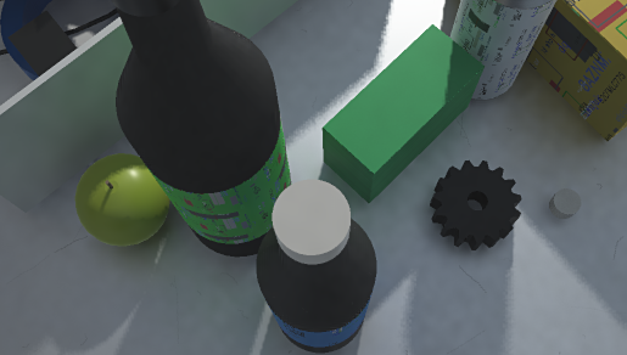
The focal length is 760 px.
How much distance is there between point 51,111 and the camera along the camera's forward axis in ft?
1.51

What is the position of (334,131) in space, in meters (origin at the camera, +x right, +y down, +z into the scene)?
(0.013, -0.029, 0.479)

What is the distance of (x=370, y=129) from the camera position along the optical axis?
0.48 metres

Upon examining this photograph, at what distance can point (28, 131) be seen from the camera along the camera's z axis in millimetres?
461

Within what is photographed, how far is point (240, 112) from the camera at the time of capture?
0.33 m

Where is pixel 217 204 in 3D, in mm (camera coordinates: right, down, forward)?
(-51, 14, 399)

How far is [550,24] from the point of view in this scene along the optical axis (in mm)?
507

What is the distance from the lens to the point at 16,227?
0.53 m

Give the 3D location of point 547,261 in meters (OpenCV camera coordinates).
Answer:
(0.156, 0.056, 0.517)

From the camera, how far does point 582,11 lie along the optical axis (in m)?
0.48

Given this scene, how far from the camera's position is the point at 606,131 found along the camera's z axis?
0.53m

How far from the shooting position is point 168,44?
0.28 metres
